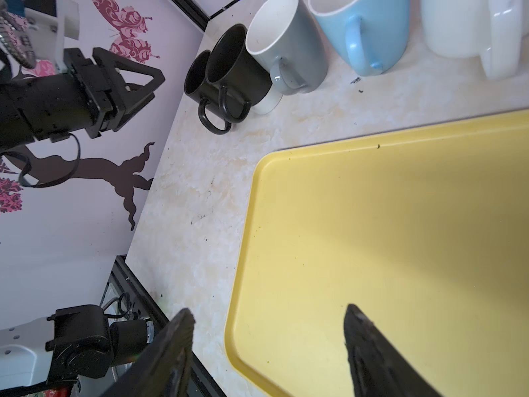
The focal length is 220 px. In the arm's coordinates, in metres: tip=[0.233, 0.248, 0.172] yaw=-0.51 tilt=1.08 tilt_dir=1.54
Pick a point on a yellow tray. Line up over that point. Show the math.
Yellow tray: at (435, 226)
Spot straight below the gripper: (381, 313)
Error right in the picture ≈ 0.057 m
Error up in the picture ≈ 0.065 m
Picture right, in the arm's axes = (cos(yaw), sin(yaw)) = (cos(-0.51), sin(-0.51)) = (0.873, -0.488)
Picture up, in the arm's axes = (-sin(yaw), cos(yaw)) = (0.488, 0.873)
Move = error right × picture right + error up × picture up = 0.057 × (0.873, -0.488) + 0.065 × (0.488, 0.873) = (0.081, 0.029) m
New position = tip + move = (0.233, 0.248) + (0.081, 0.029) = (0.314, 0.277) m
Length of the move = √(0.081² + 0.029²) = 0.086 m
Already lined up (within 0.02 m)? 0.086 ≥ 0.02, so no
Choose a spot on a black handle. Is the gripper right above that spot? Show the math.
Black handle: at (226, 113)
Spot straight below the gripper: (381, 313)
Error right in the picture ≈ -0.147 m
Error up in the picture ≈ 0.246 m
Picture right, in the arm's axes = (cos(yaw), sin(yaw)) = (cos(-0.51), sin(-0.51)) = (0.873, -0.488)
Picture up, in the arm's axes = (-sin(yaw), cos(yaw)) = (0.488, 0.873)
Move = error right × picture right + error up × picture up = -0.147 × (0.873, -0.488) + 0.246 × (0.488, 0.873) = (-0.008, 0.286) m
New position = tip + move = (0.233, 0.248) + (-0.008, 0.286) = (0.225, 0.534) m
Length of the move = √((-0.008)² + 0.286²) = 0.286 m
Lined up (within 0.02 m)? 0.286 ≥ 0.02, so no
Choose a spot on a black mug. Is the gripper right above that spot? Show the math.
Black mug: at (201, 90)
Spot straight below the gripper: (381, 313)
Error right in the picture ≈ -0.185 m
Error up in the picture ≈ 0.294 m
Picture right, in the arm's axes = (cos(yaw), sin(yaw)) = (cos(-0.51), sin(-0.51)) = (0.873, -0.488)
Picture up, in the arm's axes = (-sin(yaw), cos(yaw)) = (0.488, 0.873)
Move = error right × picture right + error up × picture up = -0.185 × (0.873, -0.488) + 0.294 × (0.488, 0.873) = (-0.018, 0.347) m
New position = tip + move = (0.233, 0.248) + (-0.018, 0.347) = (0.215, 0.595) m
Length of the move = √((-0.018)² + 0.347²) = 0.347 m
Lined up (within 0.02 m)? 0.347 ≥ 0.02, so no
